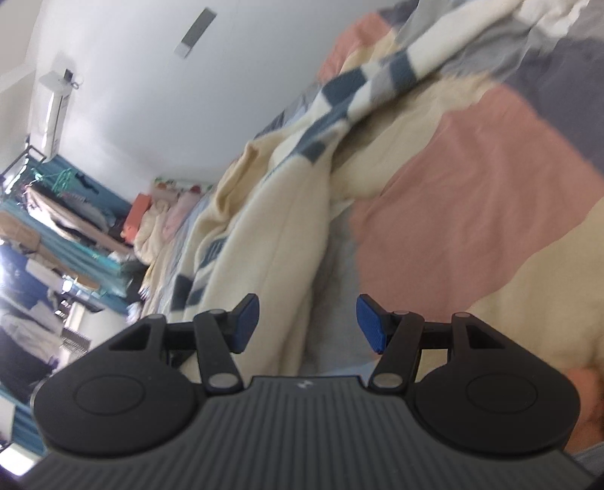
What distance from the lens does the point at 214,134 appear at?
1.749m

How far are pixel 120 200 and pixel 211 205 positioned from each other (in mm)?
2179

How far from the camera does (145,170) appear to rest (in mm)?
1960

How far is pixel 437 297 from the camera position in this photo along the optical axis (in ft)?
0.559

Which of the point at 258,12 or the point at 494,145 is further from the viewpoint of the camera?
the point at 258,12

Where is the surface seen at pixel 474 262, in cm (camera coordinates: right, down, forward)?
(11.0, 2.0, 16.0)

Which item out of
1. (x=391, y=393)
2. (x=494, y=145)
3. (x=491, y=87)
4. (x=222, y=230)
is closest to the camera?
(x=391, y=393)

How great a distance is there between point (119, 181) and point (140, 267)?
2.684 feet

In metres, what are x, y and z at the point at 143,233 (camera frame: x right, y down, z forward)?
(-1.233, 0.009, 1.853)

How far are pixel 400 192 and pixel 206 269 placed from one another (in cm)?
34.8

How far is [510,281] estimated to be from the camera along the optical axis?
0.133 metres

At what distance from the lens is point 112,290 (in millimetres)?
1438

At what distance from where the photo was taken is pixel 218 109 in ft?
5.301

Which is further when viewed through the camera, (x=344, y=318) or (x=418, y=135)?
(x=418, y=135)

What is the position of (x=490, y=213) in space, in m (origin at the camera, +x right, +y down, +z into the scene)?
(0.128, -0.013, 0.165)

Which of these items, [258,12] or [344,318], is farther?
[258,12]

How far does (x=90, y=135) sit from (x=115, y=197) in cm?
64.8

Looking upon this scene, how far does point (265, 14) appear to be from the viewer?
1170 millimetres

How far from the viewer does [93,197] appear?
1.598 m

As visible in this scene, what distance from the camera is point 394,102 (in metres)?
0.330

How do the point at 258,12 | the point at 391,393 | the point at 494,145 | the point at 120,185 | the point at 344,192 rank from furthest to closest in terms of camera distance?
the point at 120,185
the point at 258,12
the point at 344,192
the point at 494,145
the point at 391,393

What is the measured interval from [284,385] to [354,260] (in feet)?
0.676

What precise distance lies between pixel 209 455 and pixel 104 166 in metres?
2.617
